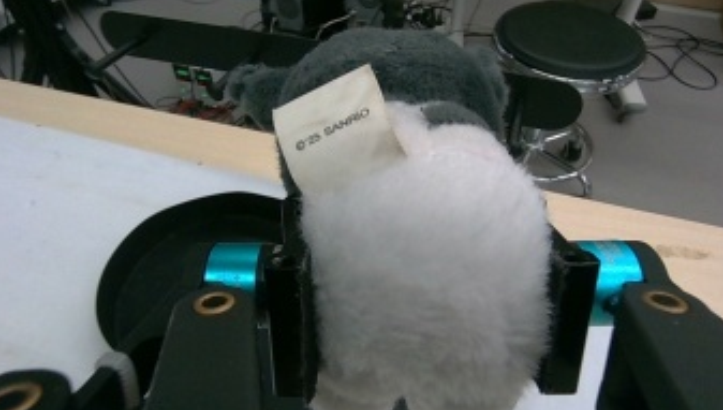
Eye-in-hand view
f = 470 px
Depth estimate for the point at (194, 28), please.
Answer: The camera depth at the point at (194, 28) is 24.1 cm.
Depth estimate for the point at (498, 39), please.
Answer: The camera depth at the point at (498, 39) is 100.9 cm.
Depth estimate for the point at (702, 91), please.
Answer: The camera depth at the point at (702, 91) is 163.1 cm.
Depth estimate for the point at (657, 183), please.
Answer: The camera depth at the point at (657, 183) is 133.3 cm.
